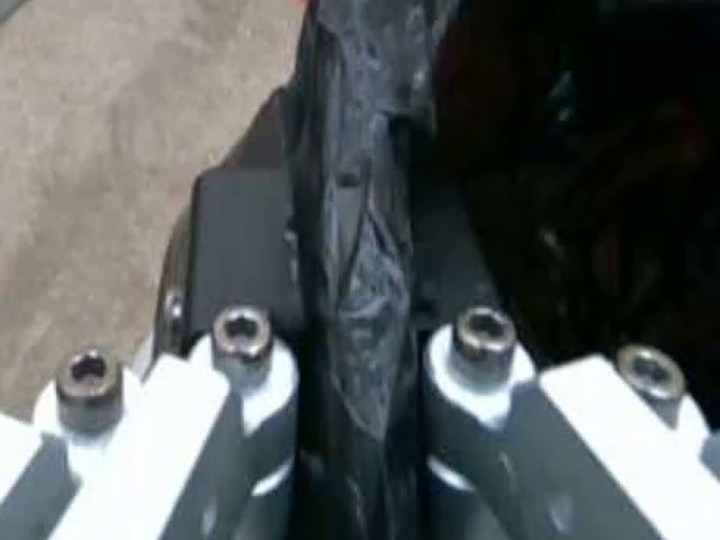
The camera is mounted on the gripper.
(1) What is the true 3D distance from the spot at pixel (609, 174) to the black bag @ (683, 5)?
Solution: Roughly 0.038 m in a straight line.
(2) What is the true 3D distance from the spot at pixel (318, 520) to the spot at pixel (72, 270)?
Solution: Roughly 0.486 m in a straight line.
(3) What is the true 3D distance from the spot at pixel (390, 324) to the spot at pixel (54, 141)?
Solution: Roughly 0.566 m in a straight line.
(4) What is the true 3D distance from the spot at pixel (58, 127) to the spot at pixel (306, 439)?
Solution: Roughly 0.569 m in a straight line.
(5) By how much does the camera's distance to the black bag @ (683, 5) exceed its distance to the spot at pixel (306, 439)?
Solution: That's about 0.101 m.
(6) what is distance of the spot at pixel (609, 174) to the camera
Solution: I'd estimate 0.222 m.
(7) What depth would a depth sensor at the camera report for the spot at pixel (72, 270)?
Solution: Depth: 0.539 m.
